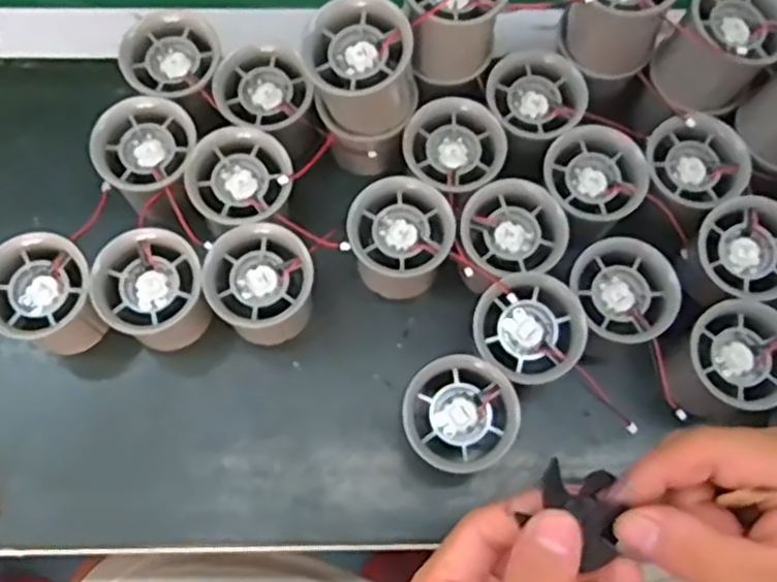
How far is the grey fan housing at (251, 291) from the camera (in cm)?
42.8
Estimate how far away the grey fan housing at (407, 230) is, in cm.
43.6
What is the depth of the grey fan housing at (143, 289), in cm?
42.4
